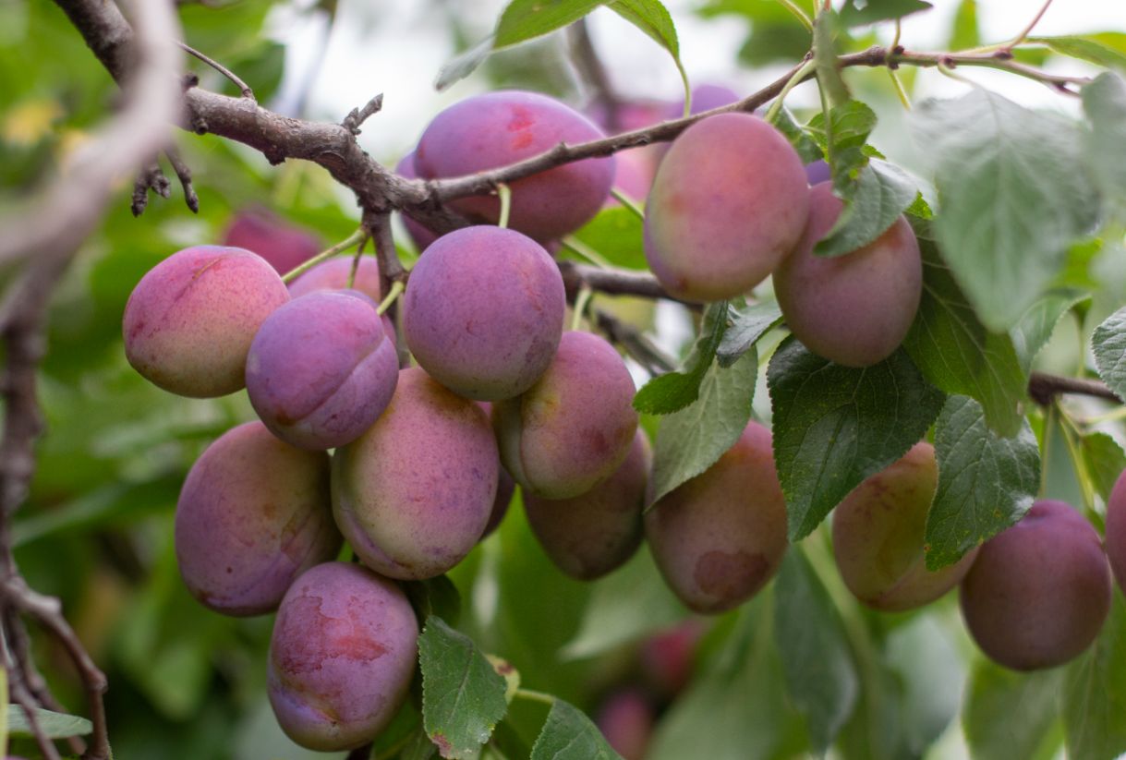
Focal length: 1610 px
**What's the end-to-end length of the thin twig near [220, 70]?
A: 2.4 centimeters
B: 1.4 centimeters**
A

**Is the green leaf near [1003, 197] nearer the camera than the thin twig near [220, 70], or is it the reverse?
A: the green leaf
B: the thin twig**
A

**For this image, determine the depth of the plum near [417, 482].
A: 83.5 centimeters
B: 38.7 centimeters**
B

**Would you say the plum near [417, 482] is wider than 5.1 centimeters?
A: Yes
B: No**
B

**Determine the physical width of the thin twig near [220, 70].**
0.2 centimeters

